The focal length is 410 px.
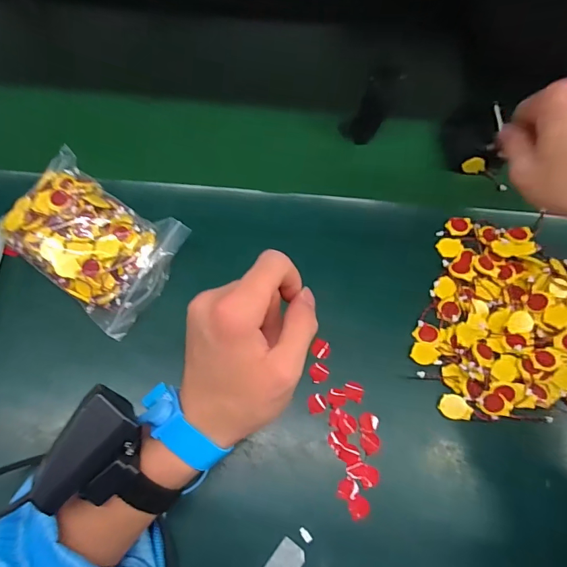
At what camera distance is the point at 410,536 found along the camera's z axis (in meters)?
0.315

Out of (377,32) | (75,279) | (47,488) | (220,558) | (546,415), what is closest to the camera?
(47,488)

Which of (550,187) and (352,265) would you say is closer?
(550,187)

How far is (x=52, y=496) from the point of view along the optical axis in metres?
0.194

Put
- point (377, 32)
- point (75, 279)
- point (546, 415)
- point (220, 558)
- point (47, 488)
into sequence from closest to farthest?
point (47, 488), point (220, 558), point (75, 279), point (546, 415), point (377, 32)

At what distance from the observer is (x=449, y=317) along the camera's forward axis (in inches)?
15.46

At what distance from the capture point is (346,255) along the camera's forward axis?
409mm

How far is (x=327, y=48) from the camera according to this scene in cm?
75.7

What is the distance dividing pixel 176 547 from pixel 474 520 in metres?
0.238

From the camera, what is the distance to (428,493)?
33.4cm

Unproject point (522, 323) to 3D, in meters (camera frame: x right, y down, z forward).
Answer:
(0.205, 0.039, 0.395)

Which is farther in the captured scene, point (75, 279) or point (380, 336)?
point (380, 336)

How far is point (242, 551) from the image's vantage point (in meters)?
0.287

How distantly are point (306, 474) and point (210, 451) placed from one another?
4.54 inches

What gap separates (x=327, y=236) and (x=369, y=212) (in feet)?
0.179

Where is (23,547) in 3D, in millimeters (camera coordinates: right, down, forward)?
(-157, 160, 214)

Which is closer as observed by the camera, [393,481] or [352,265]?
[393,481]

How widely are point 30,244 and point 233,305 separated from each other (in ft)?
0.751

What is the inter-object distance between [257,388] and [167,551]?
163 mm

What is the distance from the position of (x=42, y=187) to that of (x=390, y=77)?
1.162 ft

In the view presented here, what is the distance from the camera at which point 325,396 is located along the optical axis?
1.148ft

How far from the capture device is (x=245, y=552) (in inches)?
11.30

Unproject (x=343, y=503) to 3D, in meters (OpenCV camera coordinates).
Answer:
(0.044, 0.172, 0.315)
